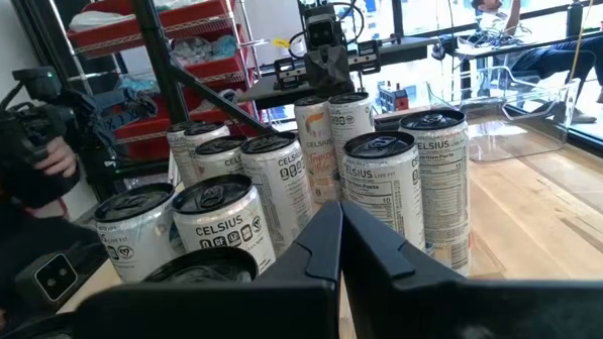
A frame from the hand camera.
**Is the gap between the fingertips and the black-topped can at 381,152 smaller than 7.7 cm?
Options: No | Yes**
No

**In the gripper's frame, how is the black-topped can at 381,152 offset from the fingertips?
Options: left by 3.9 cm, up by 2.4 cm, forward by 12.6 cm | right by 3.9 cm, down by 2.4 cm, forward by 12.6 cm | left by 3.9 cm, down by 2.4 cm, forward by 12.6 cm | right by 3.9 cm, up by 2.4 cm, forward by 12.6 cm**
right by 3.9 cm, down by 2.4 cm, forward by 12.6 cm

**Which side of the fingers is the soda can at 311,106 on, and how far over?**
Left by 1.2 cm.

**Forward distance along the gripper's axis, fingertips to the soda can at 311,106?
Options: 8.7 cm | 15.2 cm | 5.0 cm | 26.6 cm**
26.6 cm

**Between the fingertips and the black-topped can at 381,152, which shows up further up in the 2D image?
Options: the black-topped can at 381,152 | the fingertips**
the black-topped can at 381,152

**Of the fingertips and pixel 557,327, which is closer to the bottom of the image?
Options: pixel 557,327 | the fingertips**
pixel 557,327

